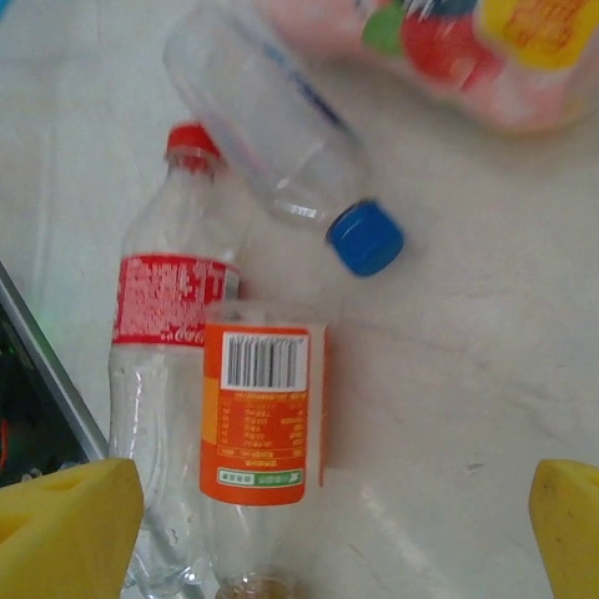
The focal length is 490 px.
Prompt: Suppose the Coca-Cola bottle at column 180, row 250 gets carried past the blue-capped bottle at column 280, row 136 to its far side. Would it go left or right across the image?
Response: right

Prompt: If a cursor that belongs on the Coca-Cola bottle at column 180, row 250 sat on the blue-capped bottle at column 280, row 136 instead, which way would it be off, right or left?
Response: right

